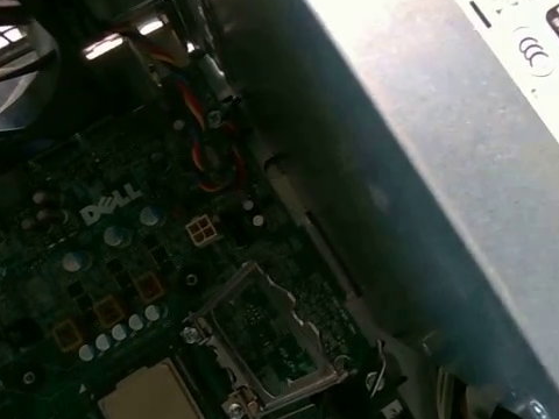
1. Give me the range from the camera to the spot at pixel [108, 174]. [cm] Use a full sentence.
The spot at pixel [108, 174] is at a depth of 20.5 centimeters.
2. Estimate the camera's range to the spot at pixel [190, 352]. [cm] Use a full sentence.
The distance between the lens and the spot at pixel [190, 352] is 19.2 centimeters.
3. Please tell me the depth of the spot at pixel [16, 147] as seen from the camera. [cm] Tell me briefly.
The depth of the spot at pixel [16, 147] is 15.4 centimeters.
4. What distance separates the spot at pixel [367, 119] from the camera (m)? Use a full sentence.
Seen from the camera, the spot at pixel [367, 119] lies at a depth of 0.067 meters.
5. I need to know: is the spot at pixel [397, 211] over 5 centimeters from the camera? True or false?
True.
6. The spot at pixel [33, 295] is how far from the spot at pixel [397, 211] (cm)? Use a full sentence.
Taking depth into account, the spot at pixel [397, 211] and the spot at pixel [33, 295] are 17.5 centimeters apart.
